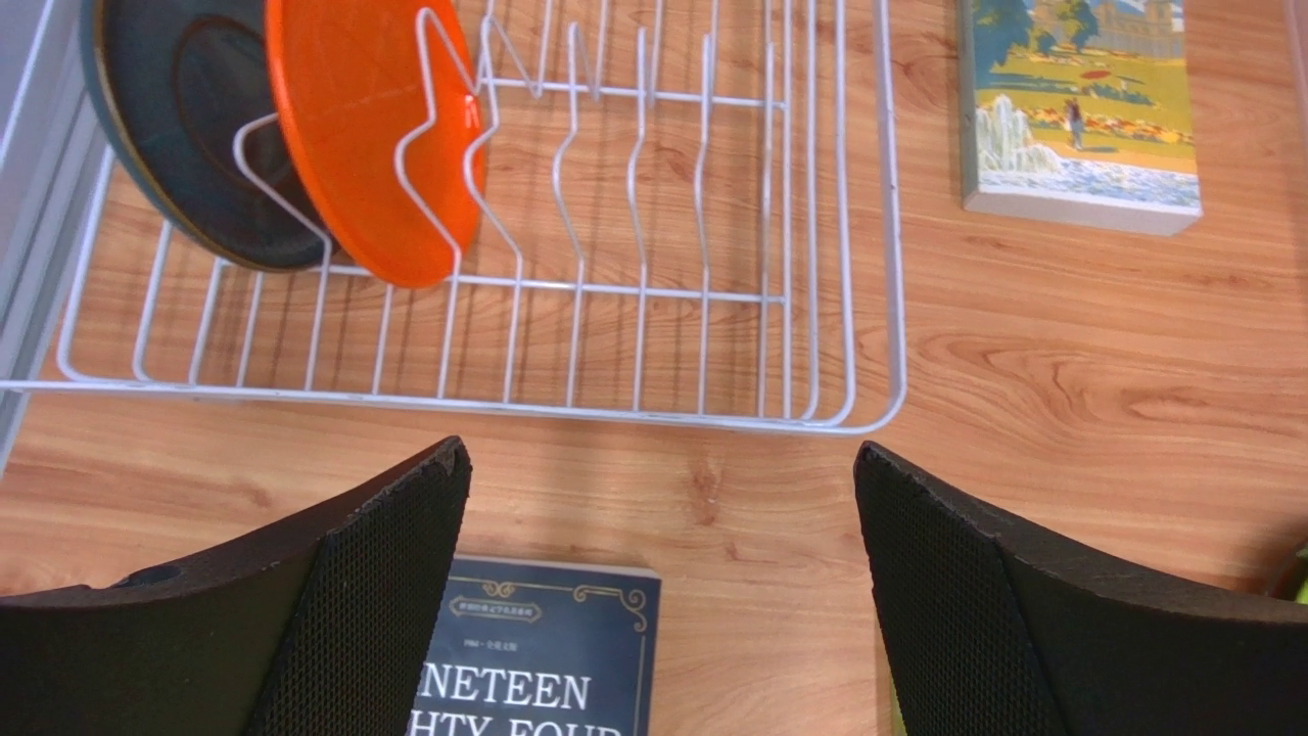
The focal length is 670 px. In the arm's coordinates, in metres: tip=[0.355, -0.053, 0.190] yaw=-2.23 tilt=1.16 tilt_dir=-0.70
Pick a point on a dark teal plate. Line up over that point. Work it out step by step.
Dark teal plate: pixel (175, 64)
Spot straight below the gripper: (629, 515)
Offset right in the picture ≈ -0.178 m
Offset up in the picture ≈ 0.155 m
Picture right, in the arm's axes = (cos(yaw), sin(yaw)) = (cos(-2.23), sin(-2.23)) = (-0.612, -0.790)
Picture up, in the arm's axes = (-sin(yaw), cos(yaw)) = (0.790, -0.612)
Move = offset right × picture right + offset up × picture up = -0.178 × (-0.612, -0.790) + 0.155 × (0.790, -0.612) = (0.231, 0.046) m
Target = tip + move = (0.355, -0.053) + (0.231, 0.046) = (0.586, -0.007) m
Length of the move = √(0.231² + 0.046²) = 0.236 m
Lined up before the move (within 0.02 m)? 0.236 ≥ 0.02, so no
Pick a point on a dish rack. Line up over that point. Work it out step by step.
Dish rack: pixel (669, 294)
Spot straight below the gripper: (629, 515)
Offset right in the picture ≈ 0.017 m
Offset up in the picture ≈ 0.108 m
Picture right, in the arm's axes = (cos(yaw), sin(yaw)) = (cos(-2.23), sin(-2.23)) = (-0.612, -0.790)
Picture up, in the arm's axes = (-sin(yaw), cos(yaw)) = (0.790, -0.612)
Move = offset right × picture right + offset up × picture up = 0.017 × (-0.612, -0.790) + 0.108 × (0.790, -0.612) = (0.075, -0.080) m
Target = tip + move = (0.355, -0.053) + (0.075, -0.080) = (0.430, -0.133) m
Length of the move = √(0.075² + (-0.080)²) = 0.110 m
Lined up before the move (within 0.02 m)? 0.110 ≥ 0.02, so no
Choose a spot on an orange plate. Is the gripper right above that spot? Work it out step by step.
Orange plate: pixel (342, 42)
Spot straight below the gripper: (629, 515)
Offset right in the picture ≈ -0.114 m
Offset up in the picture ≈ 0.160 m
Picture right, in the arm's axes = (cos(yaw), sin(yaw)) = (cos(-2.23), sin(-2.23)) = (-0.612, -0.790)
Picture up, in the arm's axes = (-sin(yaw), cos(yaw)) = (0.790, -0.612)
Move = offset right × picture right + offset up × picture up = -0.114 × (-0.612, -0.790) + 0.160 × (0.790, -0.612) = (0.196, -0.008) m
Target = tip + move = (0.355, -0.053) + (0.196, -0.008) = (0.551, -0.061) m
Length of the move = √(0.196² + (-0.008)²) = 0.196 m
Lined up (within 0.02 m)? 0.196 ≥ 0.02, so no
